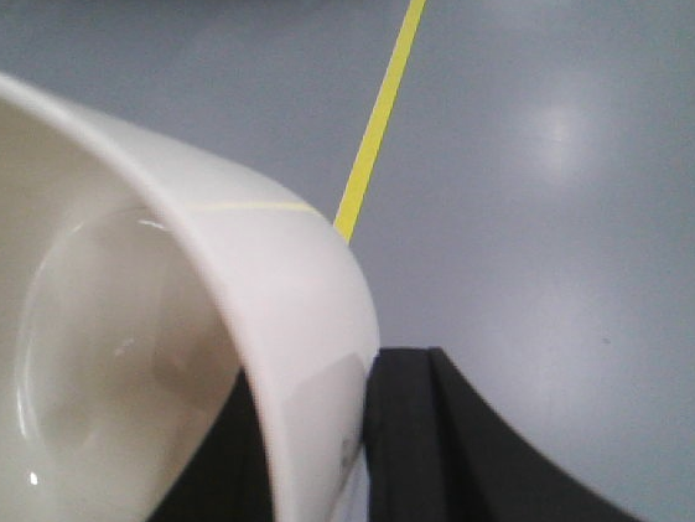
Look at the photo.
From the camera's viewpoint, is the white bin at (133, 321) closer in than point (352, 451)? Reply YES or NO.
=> NO
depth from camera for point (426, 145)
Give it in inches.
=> 66.1 inches
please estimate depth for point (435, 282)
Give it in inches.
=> 54.3 inches
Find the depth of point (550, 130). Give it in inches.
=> 66.2 inches
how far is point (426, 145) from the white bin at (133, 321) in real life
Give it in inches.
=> 61.7 inches
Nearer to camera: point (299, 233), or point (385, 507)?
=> point (385, 507)
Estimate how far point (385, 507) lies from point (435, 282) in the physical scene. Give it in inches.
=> 51.4 inches
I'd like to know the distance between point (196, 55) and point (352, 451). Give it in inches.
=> 84.1 inches
